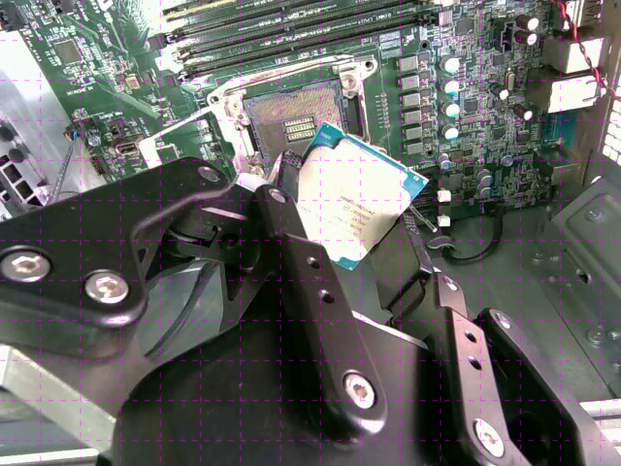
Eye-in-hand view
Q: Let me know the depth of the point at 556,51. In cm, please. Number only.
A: 19.9
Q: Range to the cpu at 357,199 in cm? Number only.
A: 14.7
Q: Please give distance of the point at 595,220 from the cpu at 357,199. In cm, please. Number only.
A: 13.7
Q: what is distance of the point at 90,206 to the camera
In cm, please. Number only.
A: 7.4
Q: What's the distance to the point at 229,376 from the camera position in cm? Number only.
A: 6.1
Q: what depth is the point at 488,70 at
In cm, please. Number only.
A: 22.0
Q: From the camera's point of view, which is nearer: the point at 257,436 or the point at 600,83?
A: point at 257,436
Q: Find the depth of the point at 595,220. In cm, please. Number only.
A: 19.5
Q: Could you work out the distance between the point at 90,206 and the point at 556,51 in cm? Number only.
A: 23.1
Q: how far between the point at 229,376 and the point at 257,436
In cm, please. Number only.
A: 1.0
